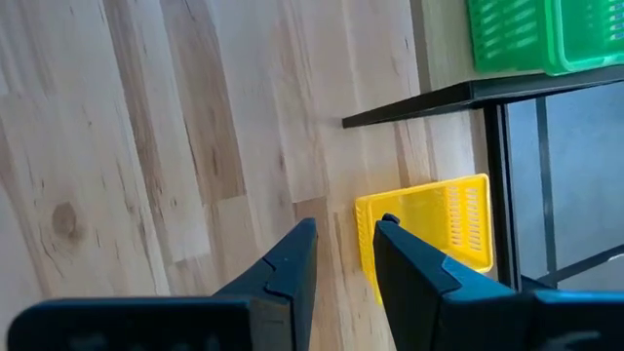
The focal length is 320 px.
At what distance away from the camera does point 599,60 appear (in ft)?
0.55

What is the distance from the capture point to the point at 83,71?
262 mm

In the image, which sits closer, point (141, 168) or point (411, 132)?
point (141, 168)

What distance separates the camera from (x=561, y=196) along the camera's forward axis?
1.77 meters

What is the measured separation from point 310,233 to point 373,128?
11.36 inches

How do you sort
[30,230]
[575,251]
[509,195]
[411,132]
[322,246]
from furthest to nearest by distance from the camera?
[575,251], [509,195], [411,132], [322,246], [30,230]

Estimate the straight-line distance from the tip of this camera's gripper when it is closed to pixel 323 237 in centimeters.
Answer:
24.5

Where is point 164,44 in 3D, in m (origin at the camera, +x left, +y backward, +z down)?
(0.138, -0.282, -0.118)

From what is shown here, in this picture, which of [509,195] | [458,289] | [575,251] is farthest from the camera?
[575,251]

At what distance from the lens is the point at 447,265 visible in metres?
0.07

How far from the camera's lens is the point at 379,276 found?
0.10 metres

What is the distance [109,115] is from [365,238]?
276 millimetres

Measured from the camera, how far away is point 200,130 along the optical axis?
298 mm

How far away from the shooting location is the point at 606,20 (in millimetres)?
243

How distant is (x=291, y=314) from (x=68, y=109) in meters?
0.30

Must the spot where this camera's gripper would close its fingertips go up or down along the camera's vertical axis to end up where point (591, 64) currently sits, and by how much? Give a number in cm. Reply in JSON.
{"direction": "up", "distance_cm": 7.7}

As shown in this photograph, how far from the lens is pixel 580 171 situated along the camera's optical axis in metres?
1.81

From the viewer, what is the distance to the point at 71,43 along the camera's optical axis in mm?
258

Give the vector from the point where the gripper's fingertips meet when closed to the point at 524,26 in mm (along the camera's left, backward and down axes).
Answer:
(-103, -63, -100)

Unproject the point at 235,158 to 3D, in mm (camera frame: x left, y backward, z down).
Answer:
(81, -311, -17)

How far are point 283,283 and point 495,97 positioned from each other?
184mm

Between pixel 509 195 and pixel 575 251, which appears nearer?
pixel 509 195

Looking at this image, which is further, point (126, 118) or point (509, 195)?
point (509, 195)

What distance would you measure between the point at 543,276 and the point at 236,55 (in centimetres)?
209.9

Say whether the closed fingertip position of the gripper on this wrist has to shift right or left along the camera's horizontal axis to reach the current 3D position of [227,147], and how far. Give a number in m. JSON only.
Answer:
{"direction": "left", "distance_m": 0.098}

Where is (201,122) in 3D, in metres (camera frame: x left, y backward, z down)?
(0.110, -0.298, -0.050)

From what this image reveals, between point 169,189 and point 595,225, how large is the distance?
244.3 cm
